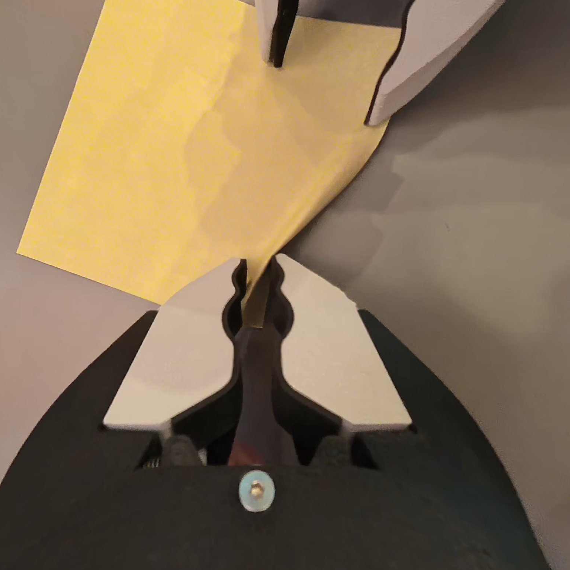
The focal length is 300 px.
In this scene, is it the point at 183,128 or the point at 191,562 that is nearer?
the point at 191,562

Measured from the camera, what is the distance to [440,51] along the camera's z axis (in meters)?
0.110

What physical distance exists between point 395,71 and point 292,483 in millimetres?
141

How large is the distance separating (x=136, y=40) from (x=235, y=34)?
1.98 inches

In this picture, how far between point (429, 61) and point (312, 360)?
0.116m

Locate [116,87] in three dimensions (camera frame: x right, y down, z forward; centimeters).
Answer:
(-8.5, -9.9, 14.3)

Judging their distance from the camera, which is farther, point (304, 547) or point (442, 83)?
point (442, 83)

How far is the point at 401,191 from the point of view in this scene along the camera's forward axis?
150 mm

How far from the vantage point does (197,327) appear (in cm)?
8.5

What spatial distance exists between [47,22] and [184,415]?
0.206m

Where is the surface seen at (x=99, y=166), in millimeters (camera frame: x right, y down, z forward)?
(-94, -60, 142)

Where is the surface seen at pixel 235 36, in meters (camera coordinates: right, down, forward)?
(-0.025, -0.123, 0.146)

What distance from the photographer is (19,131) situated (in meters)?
0.140

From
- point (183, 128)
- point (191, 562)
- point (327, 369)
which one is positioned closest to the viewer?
point (191, 562)

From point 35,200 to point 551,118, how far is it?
0.834 feet

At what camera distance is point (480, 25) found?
4.09 inches

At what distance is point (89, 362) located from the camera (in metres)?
0.140

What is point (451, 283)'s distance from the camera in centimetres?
15.0

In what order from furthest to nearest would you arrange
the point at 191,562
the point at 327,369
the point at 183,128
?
the point at 183,128 > the point at 327,369 > the point at 191,562

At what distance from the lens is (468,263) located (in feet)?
0.494

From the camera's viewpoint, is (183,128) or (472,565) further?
(183,128)

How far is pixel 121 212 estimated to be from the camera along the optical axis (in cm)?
14.2

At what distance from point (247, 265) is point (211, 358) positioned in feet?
0.247
